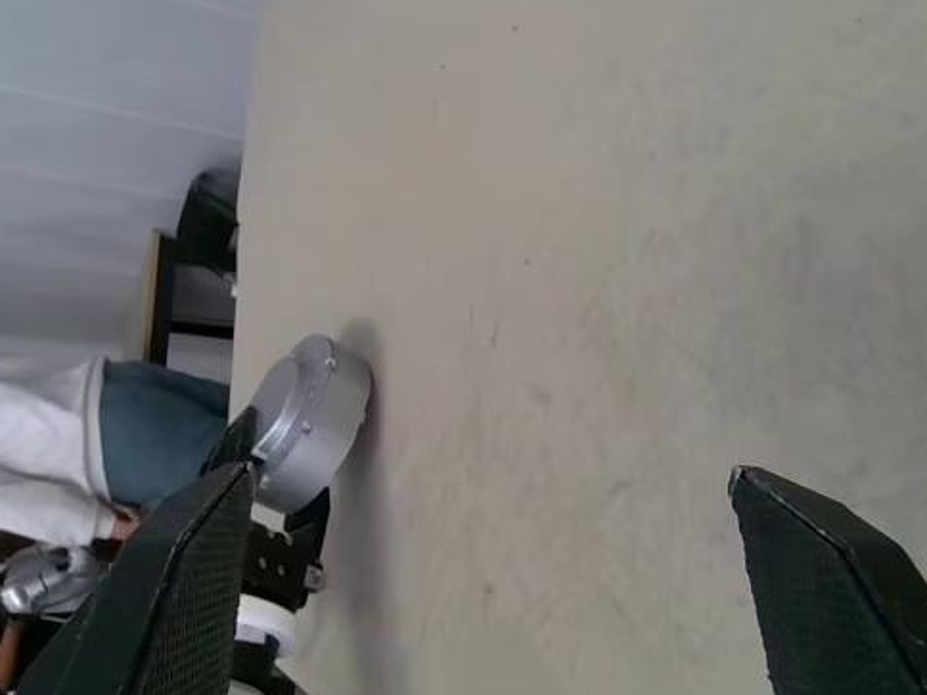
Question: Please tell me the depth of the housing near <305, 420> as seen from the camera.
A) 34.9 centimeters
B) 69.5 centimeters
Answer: A

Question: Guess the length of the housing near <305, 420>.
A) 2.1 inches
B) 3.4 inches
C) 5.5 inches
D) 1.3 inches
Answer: B

